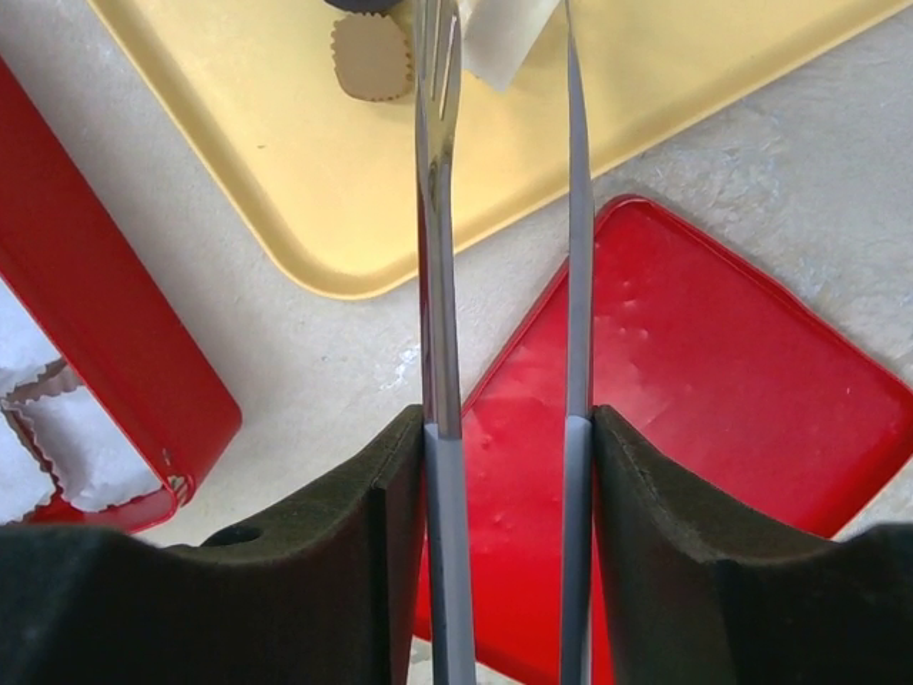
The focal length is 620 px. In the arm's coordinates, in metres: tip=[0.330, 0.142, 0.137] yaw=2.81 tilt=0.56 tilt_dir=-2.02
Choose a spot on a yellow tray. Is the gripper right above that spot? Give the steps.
Yellow tray: at (305, 150)
Spot straight below the gripper: (491, 291)
Gap right in the picture ≈ -0.071 m
Gap up in the picture ≈ 0.058 m
Picture right, in the arm's axes = (cos(yaw), sin(yaw)) = (cos(2.81), sin(2.81)) = (-0.946, 0.326)
Picture up, in the arm's axes = (-sin(yaw), cos(yaw)) = (-0.326, -0.946)
Move = gap right × picture right + gap up × picture up = -0.071 × (-0.946, 0.326) + 0.058 × (-0.326, -0.946) = (0.048, -0.078) m
New position = tip + move = (0.330, 0.142) + (0.048, -0.078) = (0.378, 0.064) m
Distance to move = √(0.048² + (-0.078)²) = 0.092 m
Lined up (within 0.02 m)? 0.092 ≥ 0.02, so no
